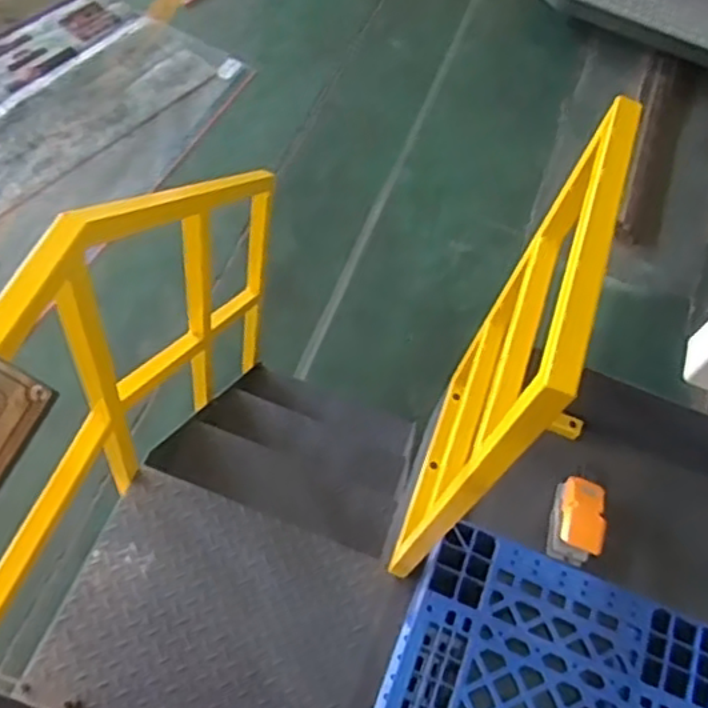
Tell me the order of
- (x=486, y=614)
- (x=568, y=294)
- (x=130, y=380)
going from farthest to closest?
1. (x=130, y=380)
2. (x=486, y=614)
3. (x=568, y=294)

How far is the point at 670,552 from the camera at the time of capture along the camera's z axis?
2018mm

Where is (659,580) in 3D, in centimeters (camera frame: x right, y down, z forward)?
(78.9, 58.6, 198.2)

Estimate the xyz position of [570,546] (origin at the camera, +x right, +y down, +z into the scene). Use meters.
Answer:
(0.514, 0.457, 1.828)

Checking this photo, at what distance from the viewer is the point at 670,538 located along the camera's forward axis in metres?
2.02

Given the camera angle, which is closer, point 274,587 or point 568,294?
point 568,294

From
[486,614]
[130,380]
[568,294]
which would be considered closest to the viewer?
[568,294]

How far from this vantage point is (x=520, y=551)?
5.567 ft

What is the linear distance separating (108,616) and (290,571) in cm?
39.8

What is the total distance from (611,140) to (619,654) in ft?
3.59

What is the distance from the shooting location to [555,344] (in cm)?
101.6

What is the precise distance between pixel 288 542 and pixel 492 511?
0.49 meters

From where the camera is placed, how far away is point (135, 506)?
177.4 centimetres

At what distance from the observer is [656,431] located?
79.48 inches

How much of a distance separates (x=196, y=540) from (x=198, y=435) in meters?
0.51

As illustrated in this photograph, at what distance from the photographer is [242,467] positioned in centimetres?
213.0

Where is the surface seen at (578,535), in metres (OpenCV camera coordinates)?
(0.528, 0.428, 1.813)

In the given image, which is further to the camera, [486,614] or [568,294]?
[486,614]

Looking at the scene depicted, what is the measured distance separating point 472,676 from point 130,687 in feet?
2.31

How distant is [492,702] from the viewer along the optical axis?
1546mm

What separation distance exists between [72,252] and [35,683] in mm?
1023

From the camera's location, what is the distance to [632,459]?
203.5 centimetres

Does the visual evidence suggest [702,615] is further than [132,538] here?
Yes
